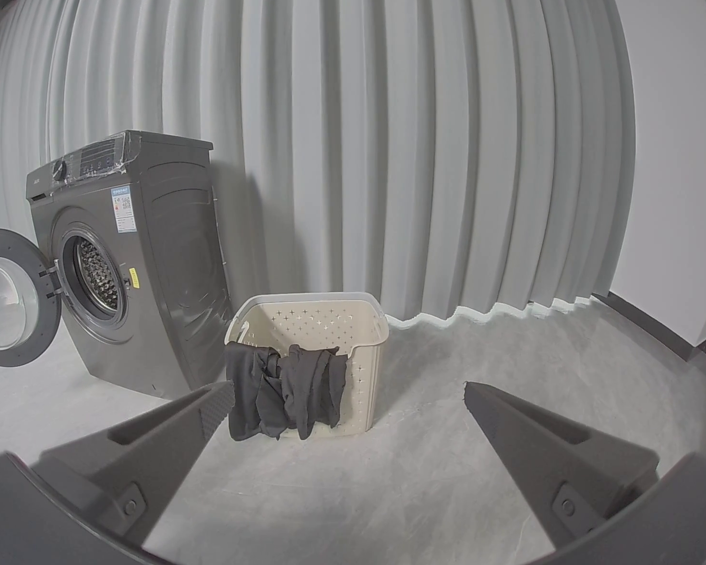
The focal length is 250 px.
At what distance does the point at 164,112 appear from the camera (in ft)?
2.605

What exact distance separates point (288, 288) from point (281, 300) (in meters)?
0.428

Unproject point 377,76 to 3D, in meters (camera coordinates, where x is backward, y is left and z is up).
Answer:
(-0.778, -0.105, 0.798)

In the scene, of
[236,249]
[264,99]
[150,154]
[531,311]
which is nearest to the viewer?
[150,154]

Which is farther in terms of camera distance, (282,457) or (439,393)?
(439,393)

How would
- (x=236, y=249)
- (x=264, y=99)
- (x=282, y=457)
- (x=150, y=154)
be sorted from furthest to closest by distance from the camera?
1. (x=236, y=249)
2. (x=264, y=99)
3. (x=282, y=457)
4. (x=150, y=154)

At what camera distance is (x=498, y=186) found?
97.9 centimetres

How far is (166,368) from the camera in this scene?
0.643 meters

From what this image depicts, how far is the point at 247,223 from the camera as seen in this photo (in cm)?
105.3

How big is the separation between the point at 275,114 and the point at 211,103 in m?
0.273

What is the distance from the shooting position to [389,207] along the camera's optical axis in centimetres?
103.4

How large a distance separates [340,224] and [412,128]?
0.504 metres

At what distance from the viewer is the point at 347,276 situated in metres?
1.152

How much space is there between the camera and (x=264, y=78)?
748 millimetres

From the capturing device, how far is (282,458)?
60.2 centimetres

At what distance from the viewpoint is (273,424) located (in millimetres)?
530

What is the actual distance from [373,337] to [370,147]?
2.309 feet

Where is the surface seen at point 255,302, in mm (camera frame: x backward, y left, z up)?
(-719, 291, -64)

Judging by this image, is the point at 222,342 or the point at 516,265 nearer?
the point at 222,342

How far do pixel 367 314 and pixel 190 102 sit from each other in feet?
3.758

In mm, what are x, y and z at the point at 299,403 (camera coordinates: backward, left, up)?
(-506, 113, -262)

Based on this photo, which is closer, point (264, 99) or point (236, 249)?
point (264, 99)

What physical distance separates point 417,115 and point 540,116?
0.614 metres
